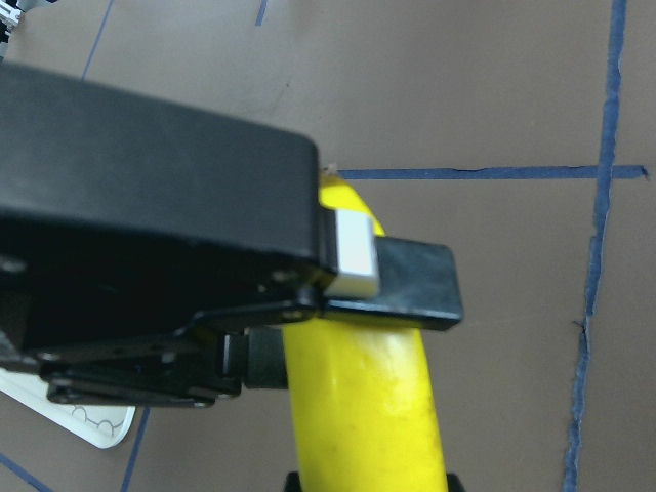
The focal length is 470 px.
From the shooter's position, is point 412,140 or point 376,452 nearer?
point 376,452

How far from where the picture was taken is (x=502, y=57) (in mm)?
404

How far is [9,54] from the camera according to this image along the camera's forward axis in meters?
1.05

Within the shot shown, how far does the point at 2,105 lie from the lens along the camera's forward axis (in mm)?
70

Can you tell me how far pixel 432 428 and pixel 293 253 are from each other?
0.197 feet

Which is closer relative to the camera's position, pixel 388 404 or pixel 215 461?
pixel 388 404

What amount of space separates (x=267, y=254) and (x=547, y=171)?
0.33 m

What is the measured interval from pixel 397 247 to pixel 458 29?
395mm

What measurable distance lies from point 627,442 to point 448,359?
0.392 feet

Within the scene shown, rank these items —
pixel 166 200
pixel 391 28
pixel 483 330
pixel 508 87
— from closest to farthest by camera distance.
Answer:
pixel 166 200
pixel 483 330
pixel 508 87
pixel 391 28

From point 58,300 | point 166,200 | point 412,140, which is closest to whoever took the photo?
point 166,200

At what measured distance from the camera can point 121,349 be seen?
11.0 cm

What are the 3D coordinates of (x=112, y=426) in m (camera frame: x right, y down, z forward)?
(-0.240, 0.202, 0.522)

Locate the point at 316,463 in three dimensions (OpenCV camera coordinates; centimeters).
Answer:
(-0.3, 5.1, 11.0)

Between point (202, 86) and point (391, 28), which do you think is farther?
point (202, 86)

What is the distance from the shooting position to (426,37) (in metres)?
0.45

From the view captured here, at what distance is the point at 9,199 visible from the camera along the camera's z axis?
0.219ft

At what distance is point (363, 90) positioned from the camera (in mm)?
477

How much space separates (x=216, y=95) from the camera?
0.60 metres

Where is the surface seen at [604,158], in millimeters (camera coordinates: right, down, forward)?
(197, -62, 338)

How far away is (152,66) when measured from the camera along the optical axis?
0.71m

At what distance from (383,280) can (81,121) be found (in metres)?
0.07

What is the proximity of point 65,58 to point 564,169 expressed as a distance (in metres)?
0.90
